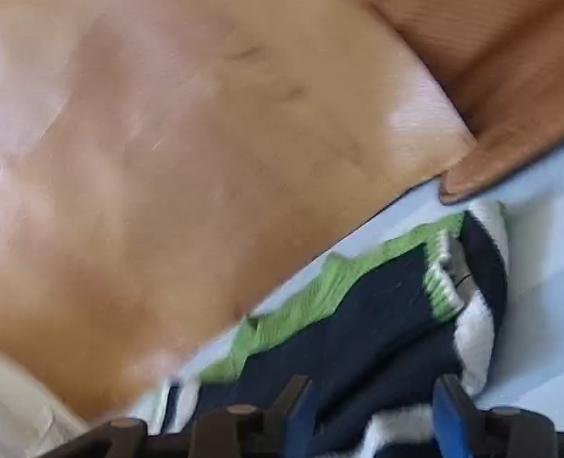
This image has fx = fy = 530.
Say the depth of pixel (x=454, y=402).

4.0 inches

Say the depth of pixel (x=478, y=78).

13.8 inches

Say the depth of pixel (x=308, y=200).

17.2 inches

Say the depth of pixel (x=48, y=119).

18.5 inches

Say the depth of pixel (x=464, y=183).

13.3 inches

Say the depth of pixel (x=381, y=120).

15.0 inches

